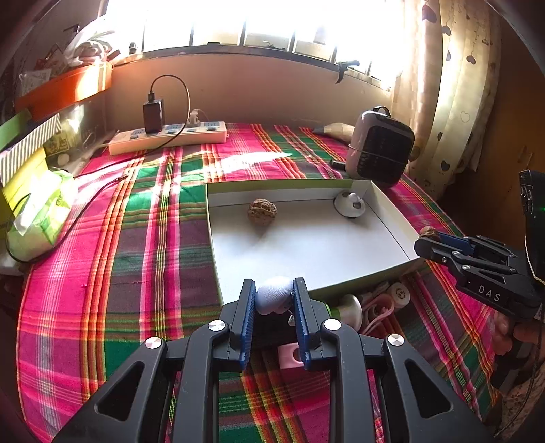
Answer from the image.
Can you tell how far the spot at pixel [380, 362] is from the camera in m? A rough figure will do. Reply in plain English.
It's 0.06 metres away.

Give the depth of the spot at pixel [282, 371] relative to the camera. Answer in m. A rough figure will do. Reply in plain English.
Estimated at 0.13 metres.

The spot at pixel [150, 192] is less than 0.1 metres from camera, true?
Nope

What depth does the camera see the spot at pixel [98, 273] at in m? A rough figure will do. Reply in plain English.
The depth is 0.15 metres.

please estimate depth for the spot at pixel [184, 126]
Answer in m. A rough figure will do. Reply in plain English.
I'd say 0.34 metres.

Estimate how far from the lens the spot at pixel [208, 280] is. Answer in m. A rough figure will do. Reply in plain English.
It's about 0.18 metres away.

